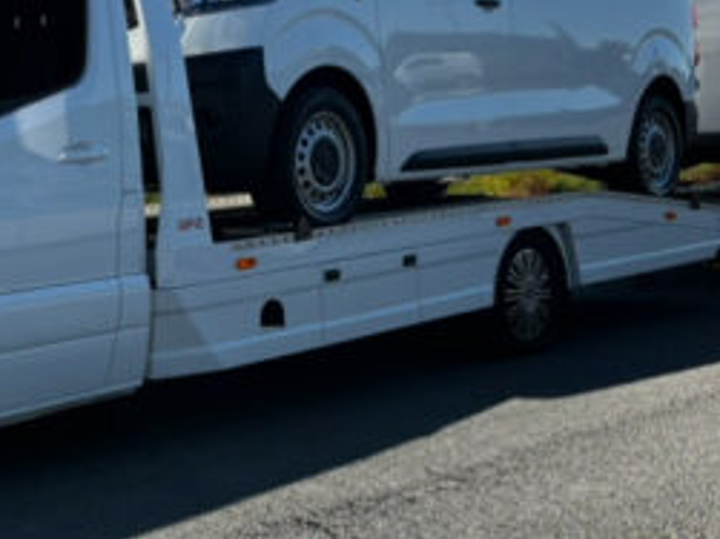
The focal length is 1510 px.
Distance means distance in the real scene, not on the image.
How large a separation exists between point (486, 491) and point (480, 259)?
2.40 metres

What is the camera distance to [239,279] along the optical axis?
21.0ft

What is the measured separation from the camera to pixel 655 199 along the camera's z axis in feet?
30.3

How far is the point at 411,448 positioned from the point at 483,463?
1.27ft

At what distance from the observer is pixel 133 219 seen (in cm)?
586

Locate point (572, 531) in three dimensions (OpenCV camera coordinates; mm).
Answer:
(702, 866, 5180)

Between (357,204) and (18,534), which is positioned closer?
(18,534)

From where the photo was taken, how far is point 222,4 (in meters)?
6.60

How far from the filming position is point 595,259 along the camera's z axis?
8786 millimetres

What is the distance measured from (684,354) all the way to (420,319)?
6.00 feet

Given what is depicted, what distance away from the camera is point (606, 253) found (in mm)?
8873

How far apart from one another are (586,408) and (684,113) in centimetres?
330

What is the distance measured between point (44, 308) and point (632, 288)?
22.0ft

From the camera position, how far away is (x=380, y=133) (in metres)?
7.21

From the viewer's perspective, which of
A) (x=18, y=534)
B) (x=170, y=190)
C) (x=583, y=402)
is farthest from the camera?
(x=583, y=402)

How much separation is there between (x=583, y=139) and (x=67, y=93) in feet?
12.8

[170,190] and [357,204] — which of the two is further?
[357,204]

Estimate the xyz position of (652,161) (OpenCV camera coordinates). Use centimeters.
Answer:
(182, -68, 953)

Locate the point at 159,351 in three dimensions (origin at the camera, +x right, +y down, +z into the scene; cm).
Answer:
(-81, 33, 611)

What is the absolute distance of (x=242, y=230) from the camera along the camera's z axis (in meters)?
6.64

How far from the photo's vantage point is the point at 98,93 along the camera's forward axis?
18.8 ft

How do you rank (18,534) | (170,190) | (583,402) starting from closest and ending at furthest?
1. (18,534)
2. (170,190)
3. (583,402)
